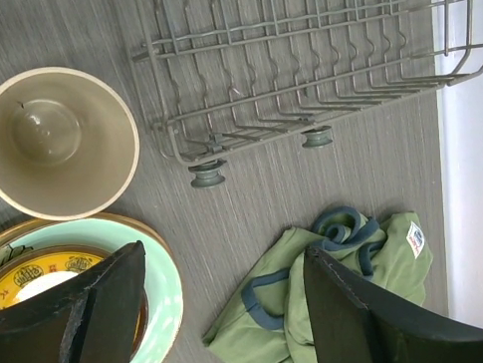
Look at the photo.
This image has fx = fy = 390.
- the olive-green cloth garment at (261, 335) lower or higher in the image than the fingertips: Lower
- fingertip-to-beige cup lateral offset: Left: 14.8 centimeters
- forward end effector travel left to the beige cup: 17.8 centimeters
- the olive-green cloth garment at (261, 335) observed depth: 47.5 centimeters
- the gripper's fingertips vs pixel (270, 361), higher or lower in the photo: Higher
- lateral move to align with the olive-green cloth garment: Right: 4.0 centimeters
